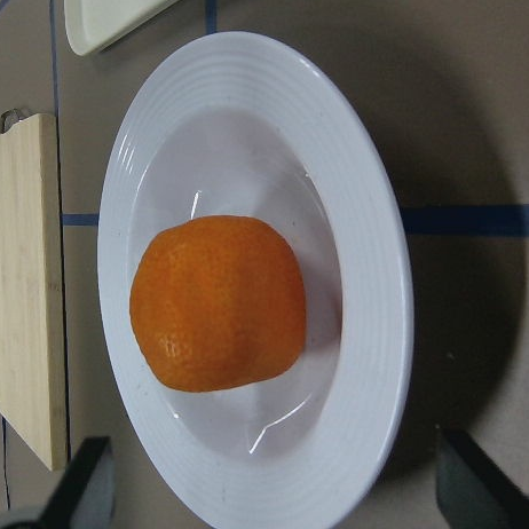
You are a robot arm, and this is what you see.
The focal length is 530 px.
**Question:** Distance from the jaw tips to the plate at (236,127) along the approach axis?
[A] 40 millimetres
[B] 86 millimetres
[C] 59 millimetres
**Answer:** [B] 86 millimetres

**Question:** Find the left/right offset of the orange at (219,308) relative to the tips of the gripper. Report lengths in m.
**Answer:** left by 0.017 metres

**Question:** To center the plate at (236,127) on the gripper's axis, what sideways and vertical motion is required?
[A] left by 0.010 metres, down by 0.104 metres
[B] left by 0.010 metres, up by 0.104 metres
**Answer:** [B] left by 0.010 metres, up by 0.104 metres

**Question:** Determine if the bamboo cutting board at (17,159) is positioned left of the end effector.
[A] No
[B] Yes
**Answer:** [B] Yes

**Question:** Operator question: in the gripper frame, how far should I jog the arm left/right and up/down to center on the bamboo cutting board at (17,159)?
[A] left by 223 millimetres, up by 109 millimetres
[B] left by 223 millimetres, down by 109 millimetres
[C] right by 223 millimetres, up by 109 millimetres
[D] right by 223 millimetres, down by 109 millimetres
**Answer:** [A] left by 223 millimetres, up by 109 millimetres

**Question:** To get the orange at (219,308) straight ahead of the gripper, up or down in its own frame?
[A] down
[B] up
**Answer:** [B] up

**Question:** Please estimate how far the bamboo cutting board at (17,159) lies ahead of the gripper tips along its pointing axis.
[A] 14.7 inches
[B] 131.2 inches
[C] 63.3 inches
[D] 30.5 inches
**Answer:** [A] 14.7 inches

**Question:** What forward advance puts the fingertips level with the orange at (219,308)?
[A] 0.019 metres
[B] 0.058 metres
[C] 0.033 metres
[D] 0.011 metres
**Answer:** [C] 0.033 metres

